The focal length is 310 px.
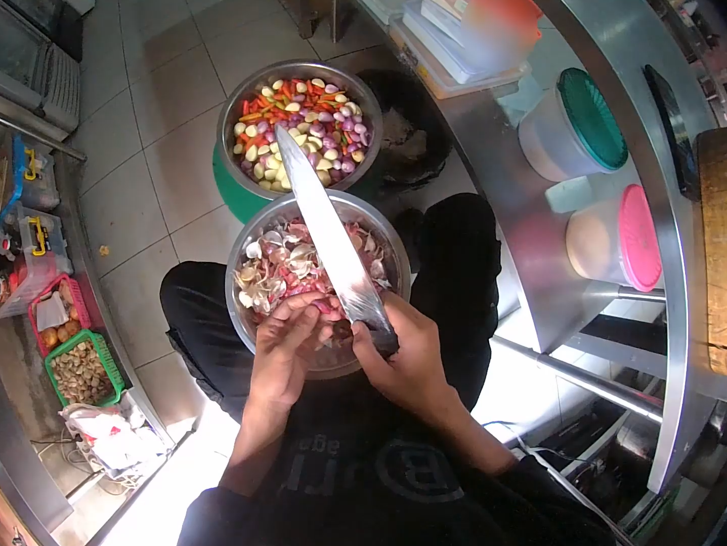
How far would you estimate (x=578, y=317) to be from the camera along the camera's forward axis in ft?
2.55

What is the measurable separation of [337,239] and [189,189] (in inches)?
39.52

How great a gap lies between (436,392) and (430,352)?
5.1cm

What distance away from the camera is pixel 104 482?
79.2 centimetres

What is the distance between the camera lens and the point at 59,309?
0.67 meters

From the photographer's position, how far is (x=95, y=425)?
0.67 m

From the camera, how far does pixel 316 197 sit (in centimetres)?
25.4

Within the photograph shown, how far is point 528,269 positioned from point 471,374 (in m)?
0.43

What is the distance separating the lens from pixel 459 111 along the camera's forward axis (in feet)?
2.35

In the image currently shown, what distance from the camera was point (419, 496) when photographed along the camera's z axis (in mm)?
237

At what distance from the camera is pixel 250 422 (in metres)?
0.34

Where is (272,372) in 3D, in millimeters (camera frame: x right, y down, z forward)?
(-103, 116, 334)

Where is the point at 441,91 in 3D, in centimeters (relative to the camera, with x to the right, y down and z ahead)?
(20.7, -44.5, 65.9)

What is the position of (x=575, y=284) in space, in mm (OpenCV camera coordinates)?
(645, 32, 774)

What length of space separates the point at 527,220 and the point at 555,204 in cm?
12.3

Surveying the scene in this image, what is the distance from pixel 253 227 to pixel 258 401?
27.8 cm

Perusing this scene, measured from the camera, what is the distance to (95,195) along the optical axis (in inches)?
37.05
